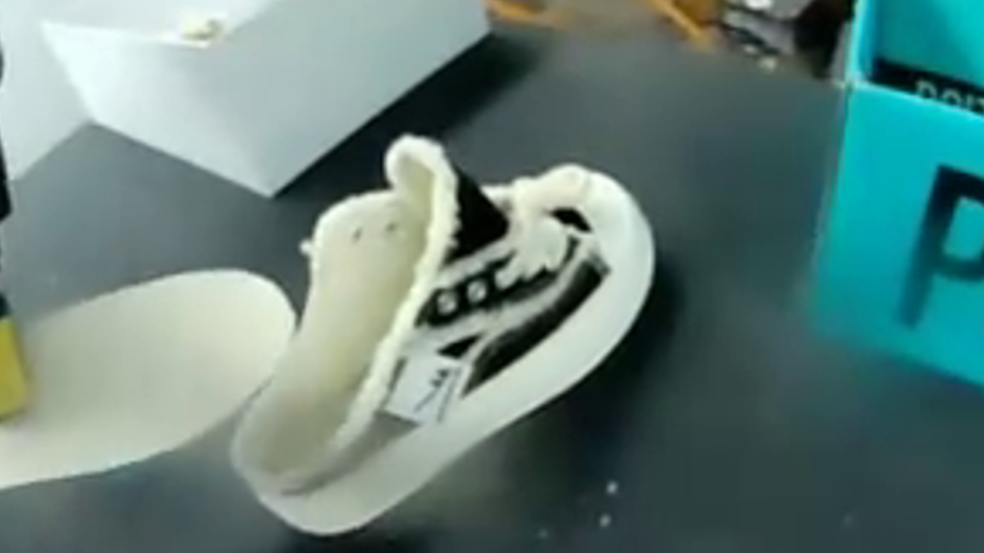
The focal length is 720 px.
- What does the sneaker at (456, 327) measure across?
[1] 7.7 cm
[2] 4.2 cm
[3] 2.3 cm
[4] 14.1 cm
- [4]
- What length does the sneaker at (456, 327) have?
[1] 23.6 cm
[2] 10.9 cm
[3] 34.7 cm
[4] 16.0 cm
- [1]
- Compute the norm of the vector from the insole at (89, 371) to the sneaker at (456, 327).
[1] 16.4 cm
[2] 10.0 cm
[3] 26.8 cm
[4] 6.1 cm
- [1]
